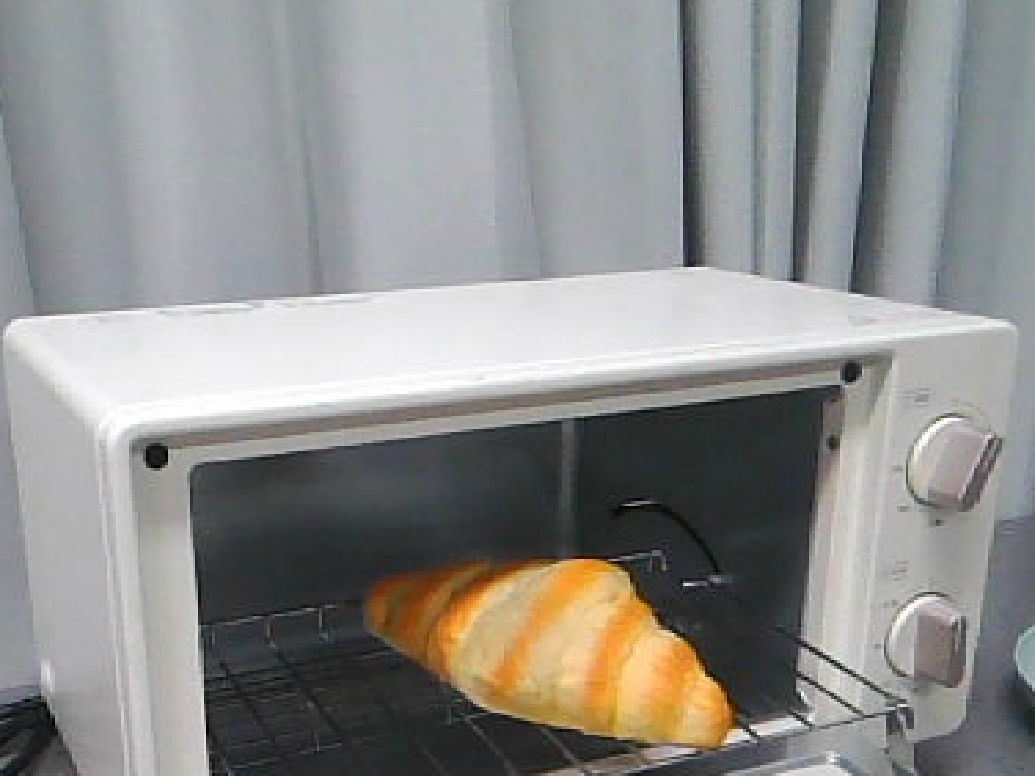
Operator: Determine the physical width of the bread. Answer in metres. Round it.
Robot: ~0.06 metres.
